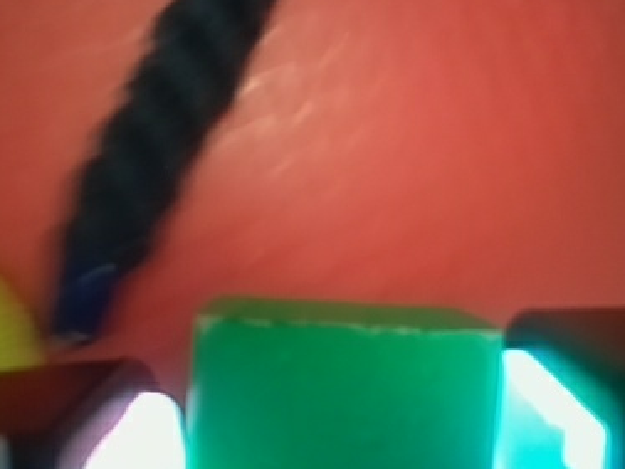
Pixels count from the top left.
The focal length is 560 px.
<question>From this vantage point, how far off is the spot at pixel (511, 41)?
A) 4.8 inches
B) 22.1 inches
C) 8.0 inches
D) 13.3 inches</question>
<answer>A</answer>
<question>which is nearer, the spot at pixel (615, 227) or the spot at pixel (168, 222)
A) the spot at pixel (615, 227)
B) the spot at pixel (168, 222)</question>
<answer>B</answer>
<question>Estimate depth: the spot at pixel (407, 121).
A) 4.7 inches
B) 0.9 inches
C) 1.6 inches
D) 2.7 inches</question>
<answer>A</answer>
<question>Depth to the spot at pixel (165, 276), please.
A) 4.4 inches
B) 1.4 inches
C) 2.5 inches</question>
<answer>A</answer>
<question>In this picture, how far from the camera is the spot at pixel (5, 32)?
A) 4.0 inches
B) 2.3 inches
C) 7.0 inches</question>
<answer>A</answer>
